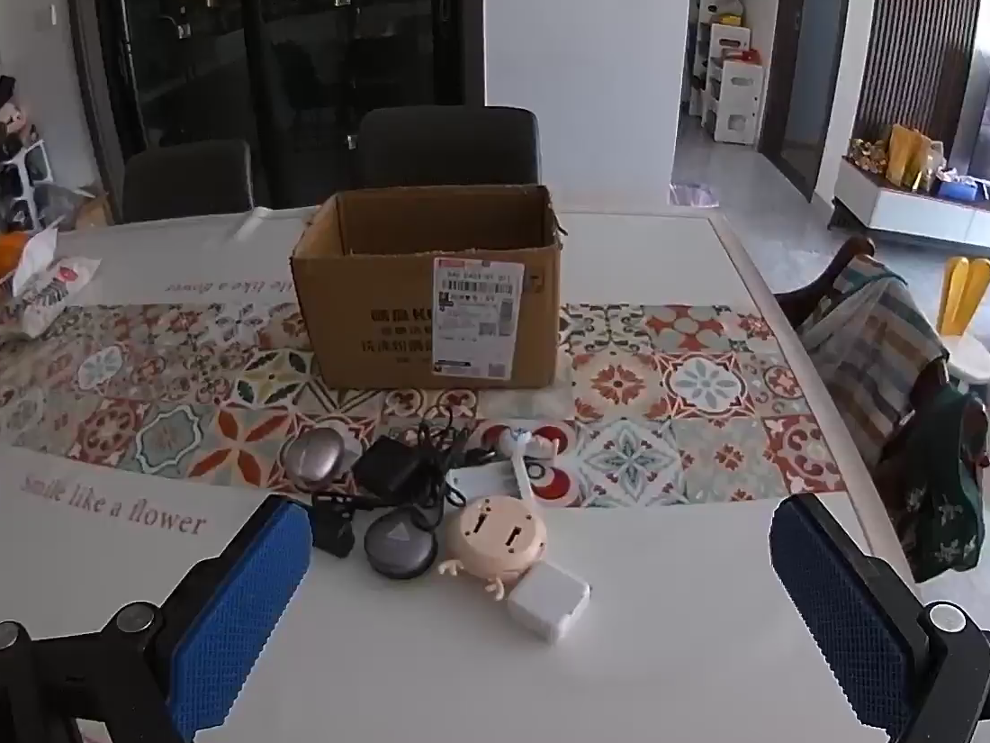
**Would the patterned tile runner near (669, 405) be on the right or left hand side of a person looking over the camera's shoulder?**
right

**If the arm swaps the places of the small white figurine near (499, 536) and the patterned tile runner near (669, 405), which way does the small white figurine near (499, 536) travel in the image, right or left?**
right

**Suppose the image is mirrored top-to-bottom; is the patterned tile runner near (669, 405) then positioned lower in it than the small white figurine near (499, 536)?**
yes

